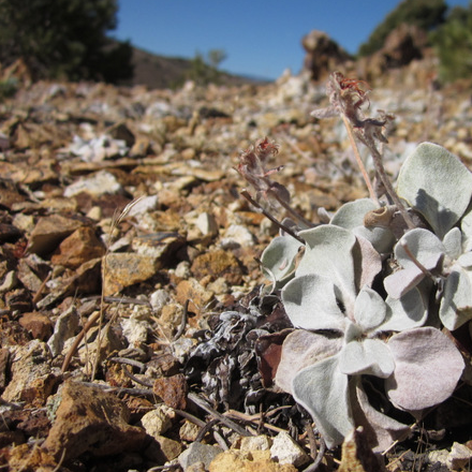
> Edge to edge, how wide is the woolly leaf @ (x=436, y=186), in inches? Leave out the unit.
1.0
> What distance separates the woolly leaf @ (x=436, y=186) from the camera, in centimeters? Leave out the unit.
21.1
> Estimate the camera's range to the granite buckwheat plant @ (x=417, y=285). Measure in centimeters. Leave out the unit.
19.7
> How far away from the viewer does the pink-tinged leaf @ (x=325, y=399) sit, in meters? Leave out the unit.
0.183
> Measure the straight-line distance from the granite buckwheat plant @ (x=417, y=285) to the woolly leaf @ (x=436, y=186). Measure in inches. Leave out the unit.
1.5
